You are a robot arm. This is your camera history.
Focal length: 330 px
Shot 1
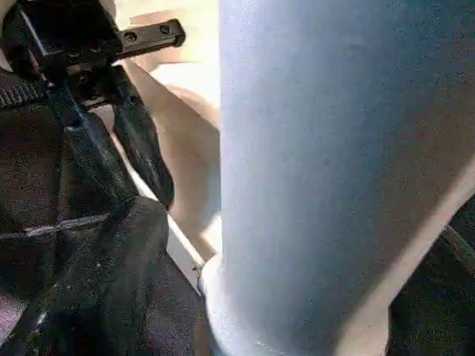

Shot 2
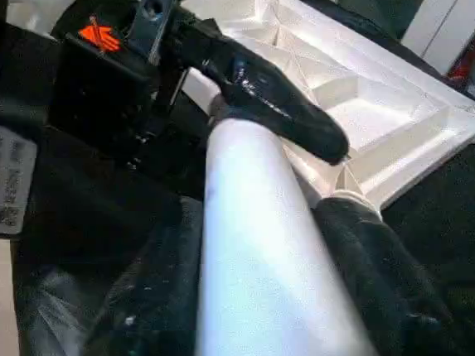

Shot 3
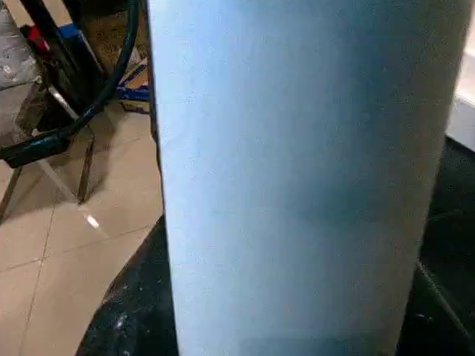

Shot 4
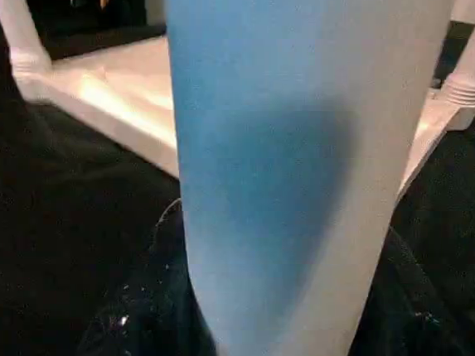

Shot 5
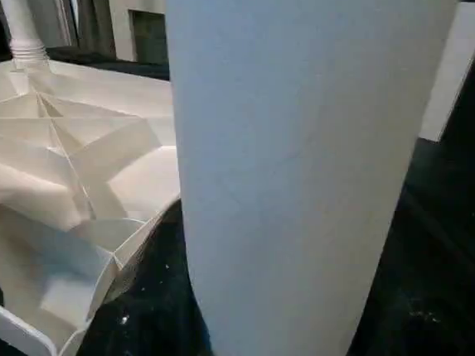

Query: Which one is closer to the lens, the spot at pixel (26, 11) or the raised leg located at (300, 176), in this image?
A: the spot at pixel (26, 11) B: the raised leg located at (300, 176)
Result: B: the raised leg located at (300, 176)
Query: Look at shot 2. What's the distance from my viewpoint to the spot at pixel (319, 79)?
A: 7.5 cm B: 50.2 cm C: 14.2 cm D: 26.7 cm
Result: B: 50.2 cm
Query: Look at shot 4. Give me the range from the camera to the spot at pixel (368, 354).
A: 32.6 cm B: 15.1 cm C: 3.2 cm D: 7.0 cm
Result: D: 7.0 cm
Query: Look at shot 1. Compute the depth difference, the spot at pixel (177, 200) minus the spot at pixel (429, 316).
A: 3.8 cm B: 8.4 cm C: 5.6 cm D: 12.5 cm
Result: D: 12.5 cm
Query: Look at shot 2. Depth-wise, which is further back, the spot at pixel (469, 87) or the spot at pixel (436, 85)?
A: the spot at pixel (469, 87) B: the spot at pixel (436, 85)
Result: A: the spot at pixel (469, 87)
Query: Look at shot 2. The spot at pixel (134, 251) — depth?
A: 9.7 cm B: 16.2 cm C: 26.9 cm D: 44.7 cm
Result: C: 26.9 cm
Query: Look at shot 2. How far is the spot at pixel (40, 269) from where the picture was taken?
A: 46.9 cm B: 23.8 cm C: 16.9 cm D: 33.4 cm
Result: B: 23.8 cm
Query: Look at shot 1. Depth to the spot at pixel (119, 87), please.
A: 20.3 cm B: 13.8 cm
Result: A: 20.3 cm
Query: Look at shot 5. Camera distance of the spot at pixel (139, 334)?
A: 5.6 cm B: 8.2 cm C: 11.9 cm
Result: A: 5.6 cm
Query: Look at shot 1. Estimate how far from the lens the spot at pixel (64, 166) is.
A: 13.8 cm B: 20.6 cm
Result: B: 20.6 cm
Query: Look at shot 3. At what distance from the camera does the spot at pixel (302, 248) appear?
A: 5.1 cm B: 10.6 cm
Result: A: 5.1 cm
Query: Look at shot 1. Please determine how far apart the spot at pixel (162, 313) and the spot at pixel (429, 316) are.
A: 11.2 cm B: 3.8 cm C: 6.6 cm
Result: A: 11.2 cm
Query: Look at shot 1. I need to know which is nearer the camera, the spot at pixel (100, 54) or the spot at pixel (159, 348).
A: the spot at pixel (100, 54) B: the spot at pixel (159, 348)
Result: B: the spot at pixel (159, 348)
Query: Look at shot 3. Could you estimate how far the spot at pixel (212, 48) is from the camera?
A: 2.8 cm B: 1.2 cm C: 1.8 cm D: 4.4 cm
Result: D: 4.4 cm
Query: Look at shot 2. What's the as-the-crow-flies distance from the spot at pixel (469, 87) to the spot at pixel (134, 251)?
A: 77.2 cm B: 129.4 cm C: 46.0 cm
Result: A: 77.2 cm
